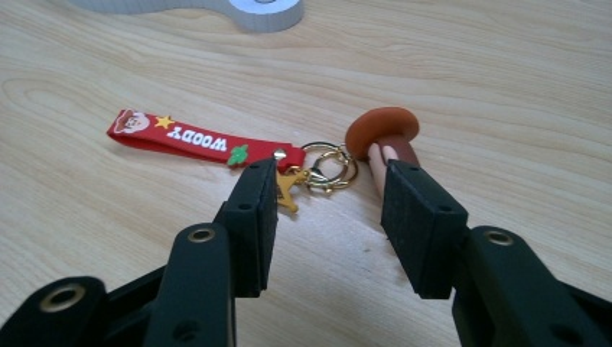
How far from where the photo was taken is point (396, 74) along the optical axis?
214mm

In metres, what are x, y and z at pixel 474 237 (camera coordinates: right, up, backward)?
(0.037, -0.014, -0.068)

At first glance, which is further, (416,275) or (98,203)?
(98,203)

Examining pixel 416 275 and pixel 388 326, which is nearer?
pixel 416 275

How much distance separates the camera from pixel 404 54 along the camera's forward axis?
0.226 metres

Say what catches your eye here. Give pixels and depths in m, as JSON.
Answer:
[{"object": "red Woody keychain", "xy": [176, 135], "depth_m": 0.171}, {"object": "brown mushroom-shaped charm", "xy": [383, 133], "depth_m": 0.148}]

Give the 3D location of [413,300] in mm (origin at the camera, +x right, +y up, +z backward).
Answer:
(46, -54, -133)

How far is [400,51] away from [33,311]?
0.781 ft

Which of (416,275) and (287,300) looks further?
(287,300)

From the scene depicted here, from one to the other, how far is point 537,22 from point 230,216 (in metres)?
0.301

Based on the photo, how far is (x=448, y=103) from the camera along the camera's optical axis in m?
0.198

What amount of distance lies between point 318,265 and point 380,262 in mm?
28

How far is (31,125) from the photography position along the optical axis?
0.188 metres

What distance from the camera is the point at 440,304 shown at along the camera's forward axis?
0.132m

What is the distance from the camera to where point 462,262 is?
0.072m

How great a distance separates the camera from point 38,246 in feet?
0.477

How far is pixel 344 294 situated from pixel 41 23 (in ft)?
1.002

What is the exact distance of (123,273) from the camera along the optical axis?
138 mm
